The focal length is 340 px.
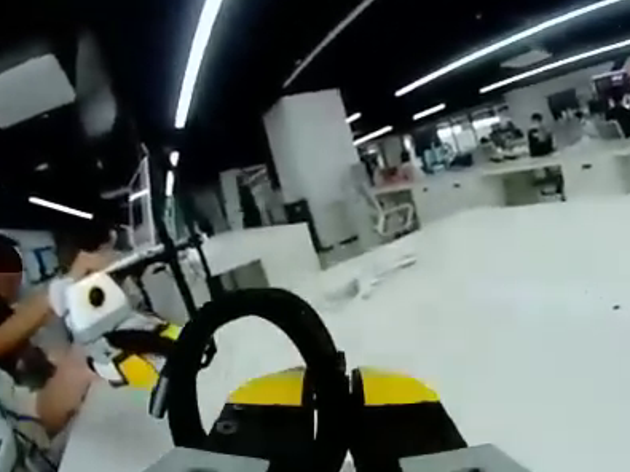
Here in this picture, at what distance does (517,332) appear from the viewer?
0.303 meters

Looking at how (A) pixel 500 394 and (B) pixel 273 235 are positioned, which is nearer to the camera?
(A) pixel 500 394

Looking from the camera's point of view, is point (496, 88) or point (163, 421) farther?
point (496, 88)

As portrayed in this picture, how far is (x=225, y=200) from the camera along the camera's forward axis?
5474 millimetres

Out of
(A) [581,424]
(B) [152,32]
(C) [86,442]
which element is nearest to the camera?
(A) [581,424]

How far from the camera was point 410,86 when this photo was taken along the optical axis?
512.7cm

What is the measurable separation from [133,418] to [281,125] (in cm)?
502.5

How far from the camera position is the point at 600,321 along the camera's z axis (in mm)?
244

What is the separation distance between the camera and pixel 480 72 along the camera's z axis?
4438mm

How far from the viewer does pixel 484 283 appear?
0.462 metres

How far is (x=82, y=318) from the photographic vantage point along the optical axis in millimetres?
297

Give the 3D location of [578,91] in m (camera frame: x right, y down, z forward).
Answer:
(3.733, -2.050, 3.386)

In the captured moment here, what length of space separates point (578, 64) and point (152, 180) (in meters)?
5.290

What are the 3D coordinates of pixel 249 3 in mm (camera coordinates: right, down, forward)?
(-677, -2255, 2684)

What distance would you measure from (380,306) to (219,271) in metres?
1.802

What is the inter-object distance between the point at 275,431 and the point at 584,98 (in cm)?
538.4

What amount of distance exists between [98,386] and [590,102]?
5497 millimetres

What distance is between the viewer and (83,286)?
0.311m

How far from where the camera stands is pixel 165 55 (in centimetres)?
289.5

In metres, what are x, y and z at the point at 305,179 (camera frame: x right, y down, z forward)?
(-0.141, -0.813, 4.798)

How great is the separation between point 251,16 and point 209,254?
8.150 feet

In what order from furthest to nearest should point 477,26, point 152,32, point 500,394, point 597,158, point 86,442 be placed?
point 477,26 → point 152,32 → point 597,158 → point 86,442 → point 500,394

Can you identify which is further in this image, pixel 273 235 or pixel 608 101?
pixel 608 101
